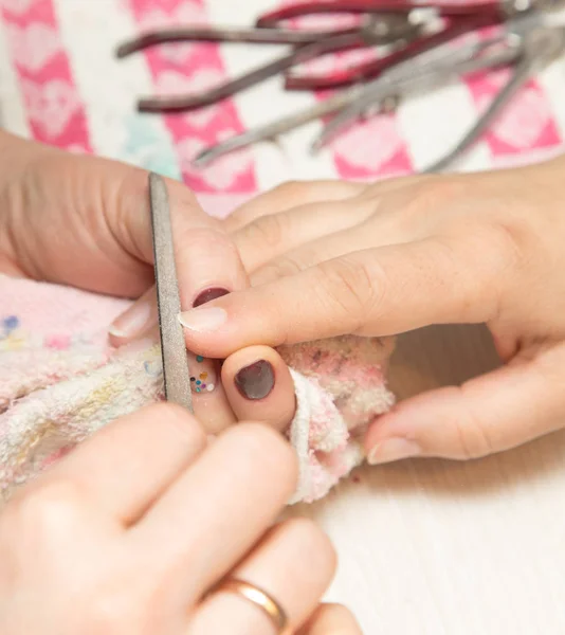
Question: Actual length of the ring on finger at x=256, y=600, please.
Answer: roughly 0.019 m

Question: Tell me the distance from the viewpoint to the nail file at x=168, y=300.
Answer: roughly 0.294 m

Question: I'd like the distance from the camera to the ring on finger at x=256, y=600.
Answer: roughly 0.247 m

